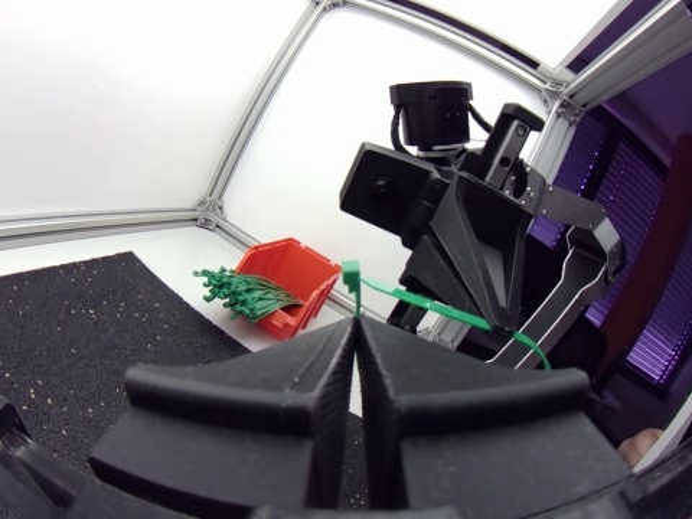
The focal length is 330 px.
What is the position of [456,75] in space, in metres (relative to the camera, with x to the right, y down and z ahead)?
(0.277, -0.459, 0.695)

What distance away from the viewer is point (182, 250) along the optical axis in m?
0.668

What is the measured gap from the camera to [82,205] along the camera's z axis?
474 millimetres

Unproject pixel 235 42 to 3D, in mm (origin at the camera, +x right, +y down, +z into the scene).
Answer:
(-261, -494, 603)

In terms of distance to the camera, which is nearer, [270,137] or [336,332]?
[336,332]

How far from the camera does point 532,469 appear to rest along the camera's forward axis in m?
0.027

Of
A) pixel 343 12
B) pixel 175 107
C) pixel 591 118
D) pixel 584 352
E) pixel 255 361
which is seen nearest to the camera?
pixel 255 361

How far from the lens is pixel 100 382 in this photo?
264 millimetres

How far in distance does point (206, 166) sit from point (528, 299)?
5.605 feet

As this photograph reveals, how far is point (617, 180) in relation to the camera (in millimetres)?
1988

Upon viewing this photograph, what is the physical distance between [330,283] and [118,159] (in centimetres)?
50.2

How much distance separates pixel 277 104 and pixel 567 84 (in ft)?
2.483

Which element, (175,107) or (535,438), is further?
(175,107)

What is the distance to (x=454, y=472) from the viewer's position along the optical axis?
1.18 inches

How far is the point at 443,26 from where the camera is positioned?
646mm

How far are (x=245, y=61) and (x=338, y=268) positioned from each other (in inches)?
22.04

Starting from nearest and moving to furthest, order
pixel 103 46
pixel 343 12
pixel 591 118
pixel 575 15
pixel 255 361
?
pixel 255 361 → pixel 103 46 → pixel 575 15 → pixel 343 12 → pixel 591 118

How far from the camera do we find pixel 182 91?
1.848ft

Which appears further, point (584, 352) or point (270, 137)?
point (584, 352)

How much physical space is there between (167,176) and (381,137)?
53.1cm

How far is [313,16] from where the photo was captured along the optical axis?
71.9 cm

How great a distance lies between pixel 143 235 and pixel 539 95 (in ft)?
3.313

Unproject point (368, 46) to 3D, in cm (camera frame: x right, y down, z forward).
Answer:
(5.6, -55.7, 72.8)
